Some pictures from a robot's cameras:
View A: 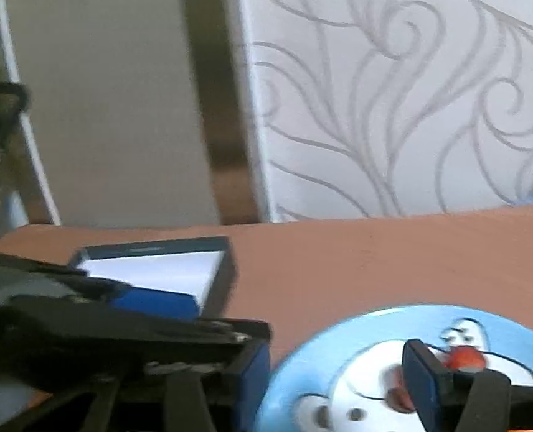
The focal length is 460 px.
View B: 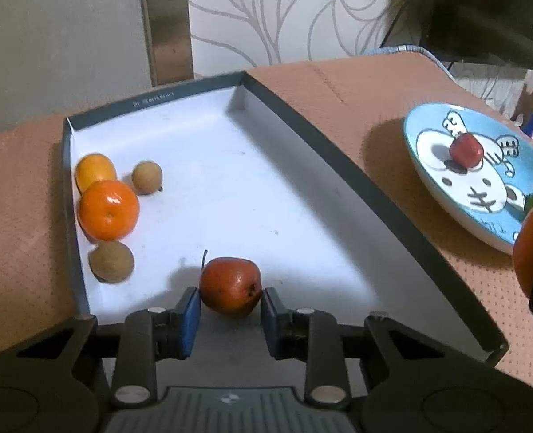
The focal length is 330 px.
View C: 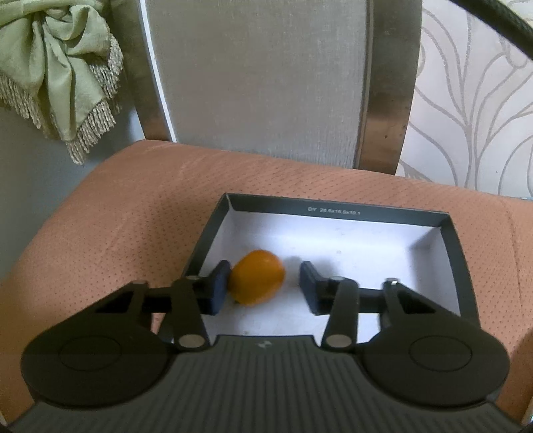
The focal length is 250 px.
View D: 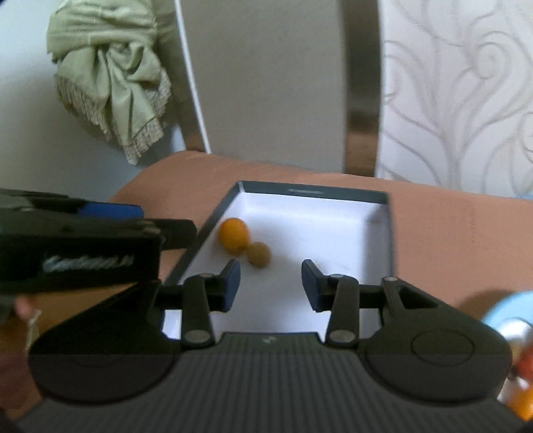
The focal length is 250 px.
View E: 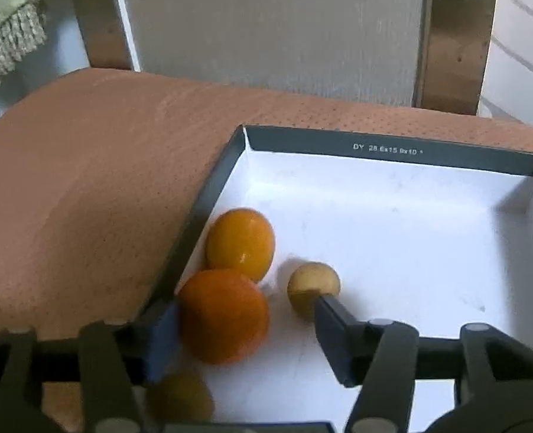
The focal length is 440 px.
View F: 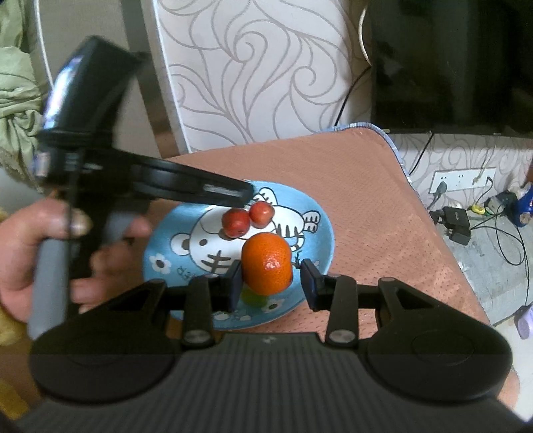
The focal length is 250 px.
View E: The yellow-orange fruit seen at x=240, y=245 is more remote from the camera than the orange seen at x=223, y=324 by 3.6 centimeters.
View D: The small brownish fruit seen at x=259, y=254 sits 22.6 centimeters from the camera.
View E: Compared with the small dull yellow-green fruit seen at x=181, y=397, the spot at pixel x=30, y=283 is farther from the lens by 6.4 centimeters.
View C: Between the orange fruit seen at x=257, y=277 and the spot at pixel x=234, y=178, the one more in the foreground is the orange fruit seen at x=257, y=277.
